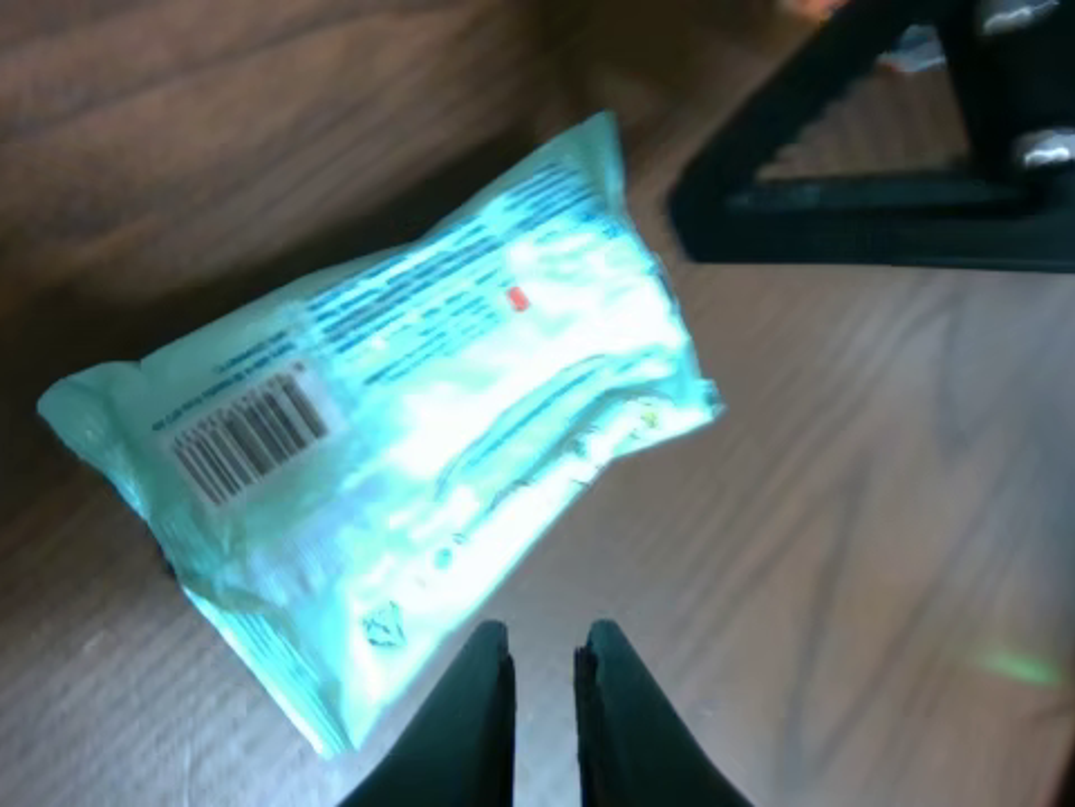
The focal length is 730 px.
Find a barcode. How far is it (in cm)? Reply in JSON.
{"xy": [256, 433], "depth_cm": 12.6}
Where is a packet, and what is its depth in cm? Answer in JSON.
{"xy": [350, 444], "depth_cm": 13.2}
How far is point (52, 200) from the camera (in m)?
0.130
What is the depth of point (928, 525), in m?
0.268
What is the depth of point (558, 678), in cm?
18.0
